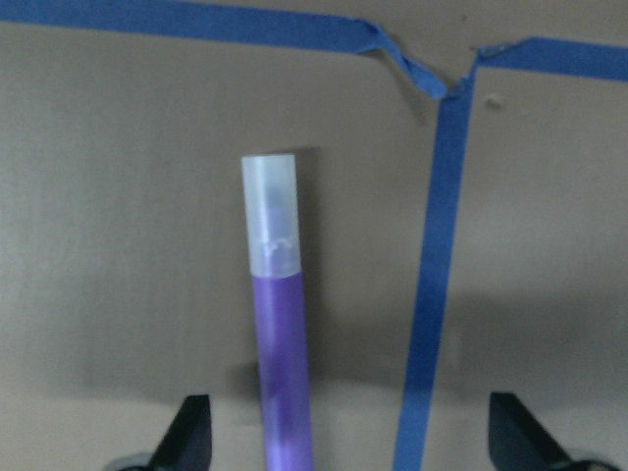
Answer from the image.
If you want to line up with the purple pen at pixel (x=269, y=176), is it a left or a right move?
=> Left.
